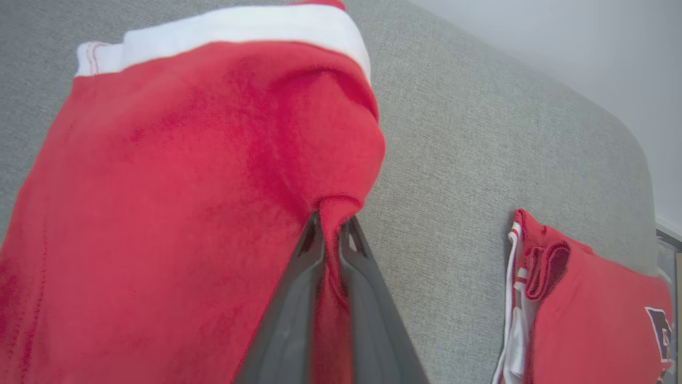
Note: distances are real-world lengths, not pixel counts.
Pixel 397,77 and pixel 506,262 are 17 cm apart.
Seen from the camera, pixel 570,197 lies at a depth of 23 cm.
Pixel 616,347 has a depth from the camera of 17 cm.
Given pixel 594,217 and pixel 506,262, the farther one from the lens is pixel 594,217.
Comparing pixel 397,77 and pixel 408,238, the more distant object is pixel 397,77.
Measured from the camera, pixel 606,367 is 17 cm away.
